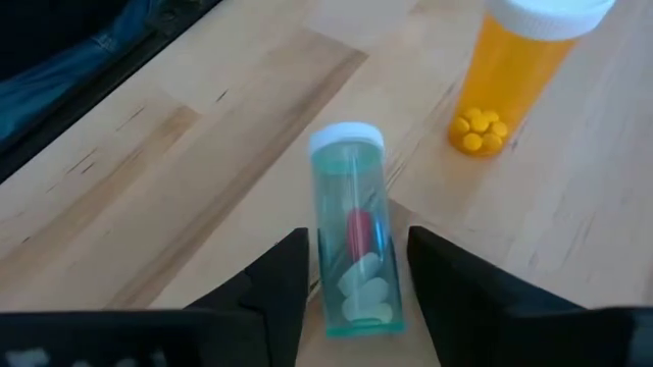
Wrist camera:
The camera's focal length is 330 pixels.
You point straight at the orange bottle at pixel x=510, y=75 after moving 0.037 metres to the right and 0.052 metres up.
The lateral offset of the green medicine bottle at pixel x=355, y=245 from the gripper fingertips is 0.004 metres to the left.
